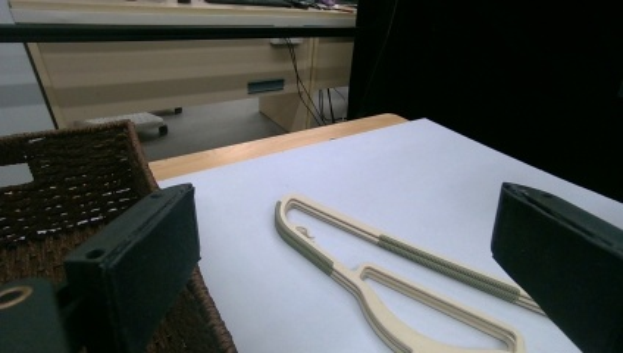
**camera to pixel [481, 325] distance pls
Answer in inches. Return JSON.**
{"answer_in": 11.8}

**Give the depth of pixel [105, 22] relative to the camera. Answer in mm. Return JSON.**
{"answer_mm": 1107}

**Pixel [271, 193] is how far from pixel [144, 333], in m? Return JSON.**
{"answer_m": 0.386}

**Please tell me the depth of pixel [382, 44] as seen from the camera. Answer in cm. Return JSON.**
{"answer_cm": 144.5}

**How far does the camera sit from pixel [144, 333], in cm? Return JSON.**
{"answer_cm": 6.6}

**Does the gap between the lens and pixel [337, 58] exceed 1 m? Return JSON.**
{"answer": true}

